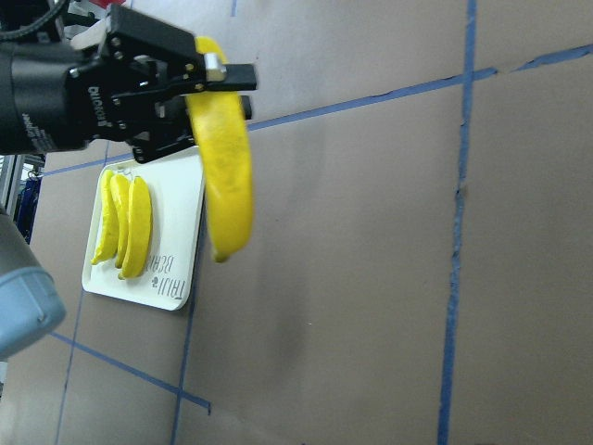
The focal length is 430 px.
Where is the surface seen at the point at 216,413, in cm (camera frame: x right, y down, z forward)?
(-11.0, 25.9, 57.8)

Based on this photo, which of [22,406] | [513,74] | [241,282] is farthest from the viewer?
[22,406]

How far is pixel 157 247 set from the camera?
74.7cm

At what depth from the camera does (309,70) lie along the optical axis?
570 mm

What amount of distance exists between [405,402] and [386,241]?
0.16m

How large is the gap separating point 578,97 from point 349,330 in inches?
11.90

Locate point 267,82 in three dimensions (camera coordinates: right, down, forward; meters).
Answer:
(-0.044, -0.203, 0.626)

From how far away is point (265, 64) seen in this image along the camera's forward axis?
63.6cm

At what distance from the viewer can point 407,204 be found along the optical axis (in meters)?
0.44

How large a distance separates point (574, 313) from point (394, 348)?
0.526 ft

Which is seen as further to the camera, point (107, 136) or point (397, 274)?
point (397, 274)

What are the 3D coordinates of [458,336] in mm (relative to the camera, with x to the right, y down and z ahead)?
(145, 104, 386)

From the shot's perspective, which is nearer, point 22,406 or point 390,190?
point 390,190

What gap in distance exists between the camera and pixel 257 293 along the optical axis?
567mm

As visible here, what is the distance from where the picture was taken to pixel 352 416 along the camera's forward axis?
17.38 inches

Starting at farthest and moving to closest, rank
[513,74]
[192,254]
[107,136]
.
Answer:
1. [192,254]
2. [513,74]
3. [107,136]

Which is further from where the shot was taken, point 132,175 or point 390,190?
point 132,175

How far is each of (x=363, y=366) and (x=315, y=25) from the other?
17.27 inches

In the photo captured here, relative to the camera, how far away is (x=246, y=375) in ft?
1.81

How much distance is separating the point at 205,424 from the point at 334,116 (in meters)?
0.45

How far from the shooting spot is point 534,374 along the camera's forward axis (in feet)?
1.12

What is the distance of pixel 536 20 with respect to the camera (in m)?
0.39

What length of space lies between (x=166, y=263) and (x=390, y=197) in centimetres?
42.6
